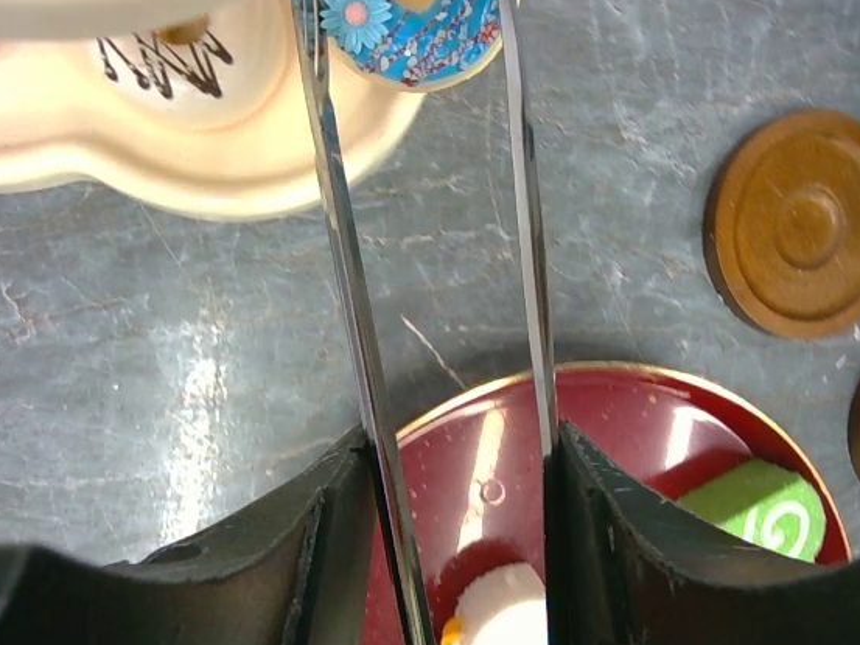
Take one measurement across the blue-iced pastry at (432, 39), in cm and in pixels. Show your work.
Real size ≈ 5.1 cm
Edge pixels: (332, 39), (499, 39)
Size in pixels = 499 − 332 = 167 px
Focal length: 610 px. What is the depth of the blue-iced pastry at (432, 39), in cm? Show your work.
Distance from the camera = focal length × real size / size in pixels = 610 × 5.1 / 167 = 18.6 cm
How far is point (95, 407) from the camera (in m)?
0.240
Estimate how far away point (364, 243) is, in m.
0.256
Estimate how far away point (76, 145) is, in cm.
21.6
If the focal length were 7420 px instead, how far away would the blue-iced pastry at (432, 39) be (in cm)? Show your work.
Distance from the camera = focal length × real size / size in pixels = 7420 × 5.1 / 167 = 226.6 cm
